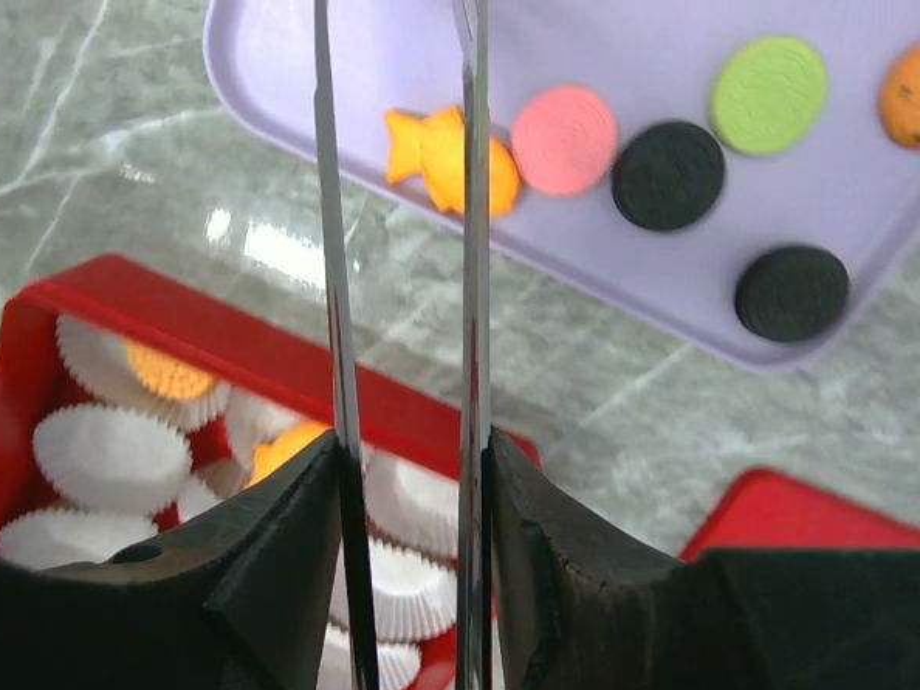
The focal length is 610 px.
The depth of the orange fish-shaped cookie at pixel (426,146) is 25.2 cm.
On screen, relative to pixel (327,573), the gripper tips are higher.
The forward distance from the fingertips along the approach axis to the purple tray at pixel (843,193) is 14.8 cm.
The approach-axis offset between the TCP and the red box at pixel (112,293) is 10.7 cm.
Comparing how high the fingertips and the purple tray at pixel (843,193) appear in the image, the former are lower.
